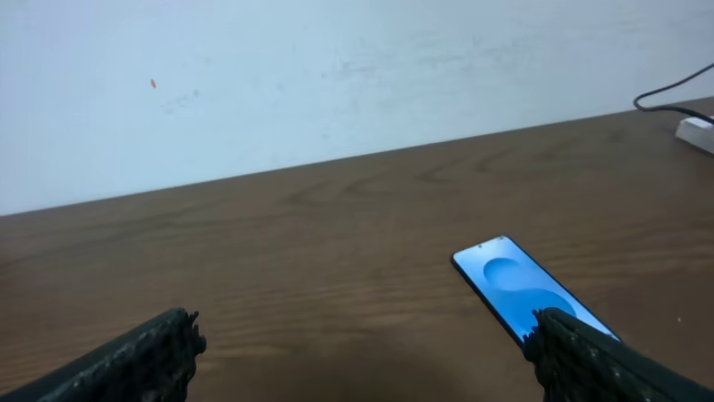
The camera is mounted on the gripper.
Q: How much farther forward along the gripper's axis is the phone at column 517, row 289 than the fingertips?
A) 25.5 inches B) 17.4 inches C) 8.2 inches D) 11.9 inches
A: C)
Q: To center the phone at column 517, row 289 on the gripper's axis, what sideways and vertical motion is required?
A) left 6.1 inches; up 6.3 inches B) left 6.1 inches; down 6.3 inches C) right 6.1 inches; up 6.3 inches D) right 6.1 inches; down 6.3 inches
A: D)
